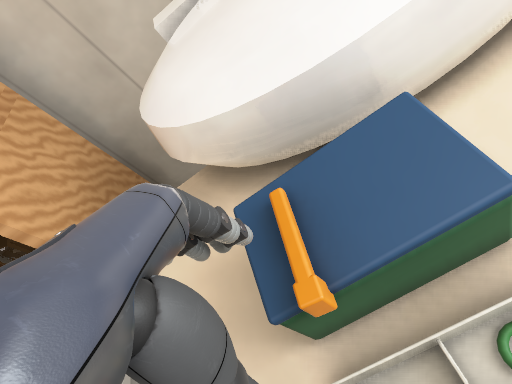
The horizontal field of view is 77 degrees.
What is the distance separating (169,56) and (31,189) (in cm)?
41.6

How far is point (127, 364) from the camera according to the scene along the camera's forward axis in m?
0.08

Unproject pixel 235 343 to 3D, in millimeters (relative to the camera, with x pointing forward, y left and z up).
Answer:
(399, 25, -187)

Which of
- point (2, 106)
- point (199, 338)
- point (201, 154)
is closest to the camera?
point (199, 338)

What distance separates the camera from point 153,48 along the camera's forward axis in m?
0.96

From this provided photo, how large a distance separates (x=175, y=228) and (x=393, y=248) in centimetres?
19.1

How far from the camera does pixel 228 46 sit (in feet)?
1.42

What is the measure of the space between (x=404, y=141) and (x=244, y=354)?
0.972 ft

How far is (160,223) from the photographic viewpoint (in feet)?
0.38

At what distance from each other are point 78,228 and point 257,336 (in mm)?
335

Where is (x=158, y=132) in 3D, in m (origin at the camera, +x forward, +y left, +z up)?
(0.496, 0.150, 0.091)

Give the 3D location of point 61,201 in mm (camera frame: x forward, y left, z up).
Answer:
(724, 436, -21)

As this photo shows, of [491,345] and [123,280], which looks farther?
[491,345]

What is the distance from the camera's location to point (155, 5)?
88.7 cm

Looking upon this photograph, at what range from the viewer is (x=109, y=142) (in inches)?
44.49

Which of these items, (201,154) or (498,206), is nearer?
(498,206)

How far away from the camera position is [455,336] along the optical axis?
0.921 ft

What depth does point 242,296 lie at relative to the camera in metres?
0.43

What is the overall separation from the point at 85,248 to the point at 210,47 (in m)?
0.44

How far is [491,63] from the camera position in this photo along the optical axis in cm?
40.0

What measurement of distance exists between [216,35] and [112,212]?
1.422 ft

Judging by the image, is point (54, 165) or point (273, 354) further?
point (54, 165)

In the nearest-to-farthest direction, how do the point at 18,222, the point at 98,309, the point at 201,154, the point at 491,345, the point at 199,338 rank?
1. the point at 98,309
2. the point at 199,338
3. the point at 491,345
4. the point at 201,154
5. the point at 18,222
